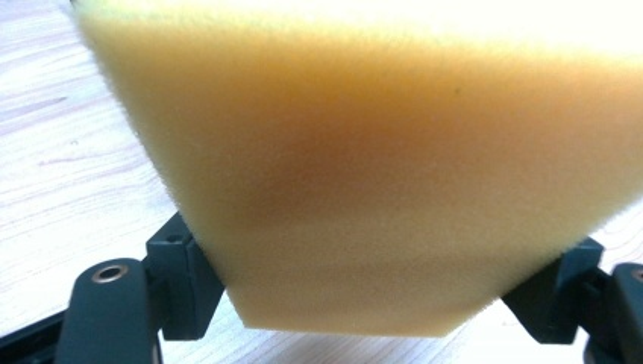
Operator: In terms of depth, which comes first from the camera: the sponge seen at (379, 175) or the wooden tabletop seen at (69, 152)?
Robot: The closer one is the sponge.
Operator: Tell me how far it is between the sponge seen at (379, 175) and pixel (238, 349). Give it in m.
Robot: Estimated: 0.139 m.
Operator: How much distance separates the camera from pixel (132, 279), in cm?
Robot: Somewhere near 6.3 cm.
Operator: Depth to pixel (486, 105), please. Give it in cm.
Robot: The depth is 3.7 cm.
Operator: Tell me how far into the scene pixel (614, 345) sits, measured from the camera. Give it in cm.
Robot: Maybe 6.1 cm.
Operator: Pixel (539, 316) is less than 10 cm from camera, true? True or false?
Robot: true
